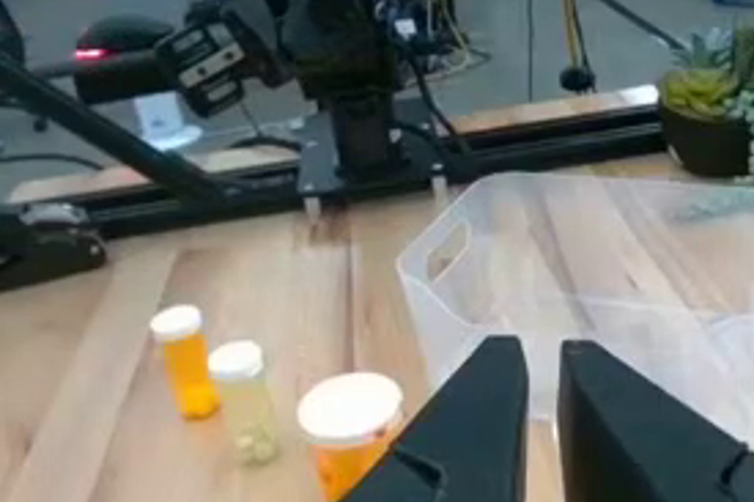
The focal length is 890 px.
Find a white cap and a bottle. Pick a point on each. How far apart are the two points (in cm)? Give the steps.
White cap: at (352, 404), depth ≈ 38.0 cm
Bottle: at (176, 325), depth ≈ 47.9 cm
Difference across the image ≈ 10.9 cm
Depth difference = 47.9 − 38.0 = 9.9 cm
Straight-line distance = √(difference across the image² + depth difference²) = √(10.9² + 9.9²) = 14.7 cm
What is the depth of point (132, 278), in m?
0.661
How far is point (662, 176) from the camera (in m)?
0.731
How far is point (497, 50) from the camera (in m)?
3.708
